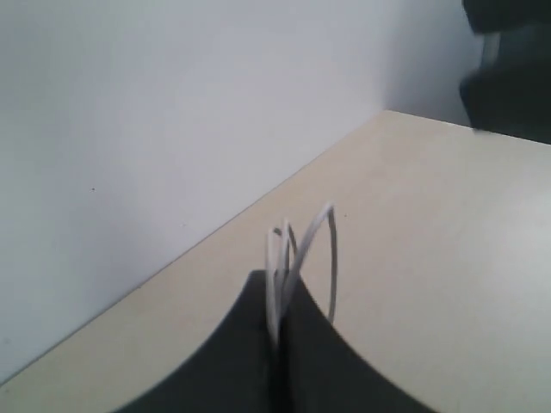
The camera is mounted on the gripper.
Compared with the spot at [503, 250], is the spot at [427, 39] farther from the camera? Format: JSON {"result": true}
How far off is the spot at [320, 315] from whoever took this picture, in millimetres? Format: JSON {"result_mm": 91}
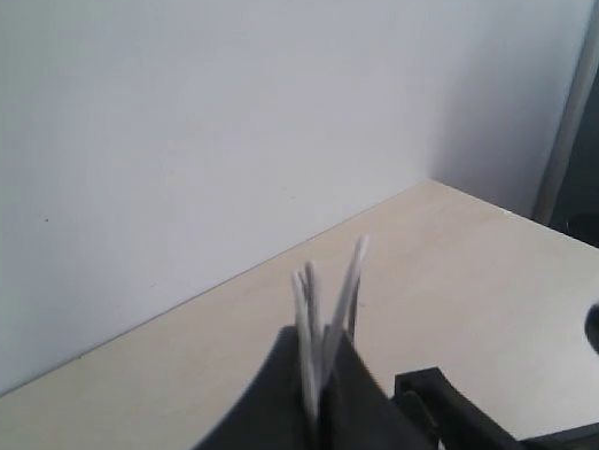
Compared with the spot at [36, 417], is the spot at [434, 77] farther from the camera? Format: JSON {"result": true}
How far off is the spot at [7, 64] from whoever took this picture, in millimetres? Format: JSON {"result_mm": 434}
